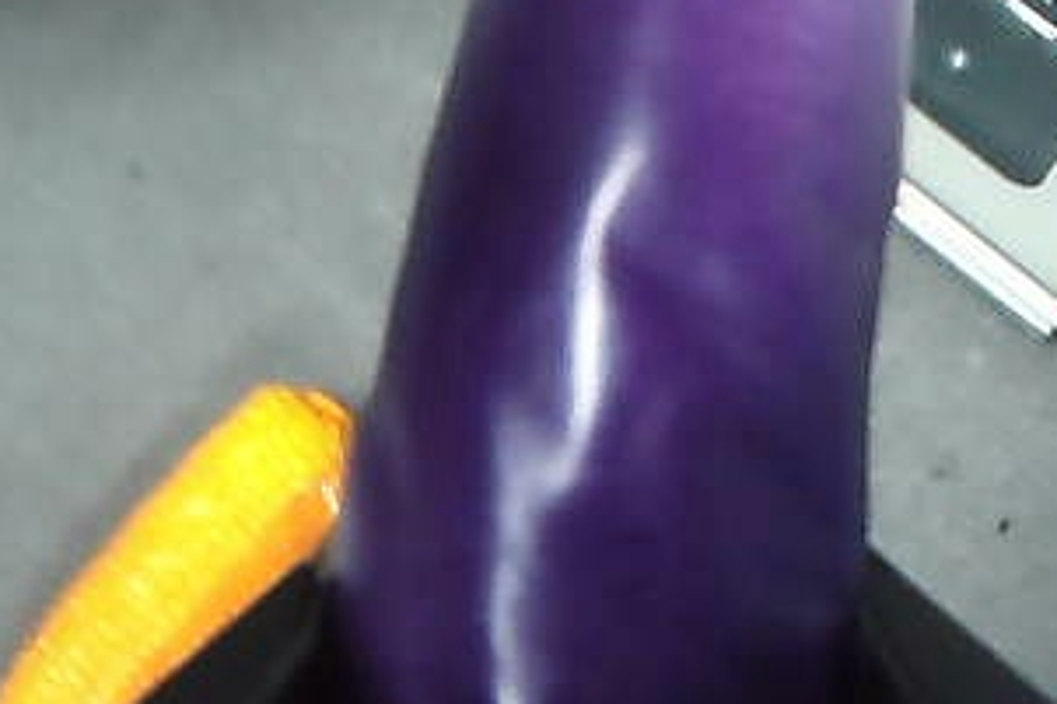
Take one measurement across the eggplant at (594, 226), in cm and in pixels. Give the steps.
Actual size ≈ 3.1 cm
Edge pixels: (418, 210), (878, 253)
Size in pixels = √((878 − 418)² + (253 − 210)²) = 462 px
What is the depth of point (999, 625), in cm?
47.1
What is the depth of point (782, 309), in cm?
9.9
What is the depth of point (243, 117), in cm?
53.7
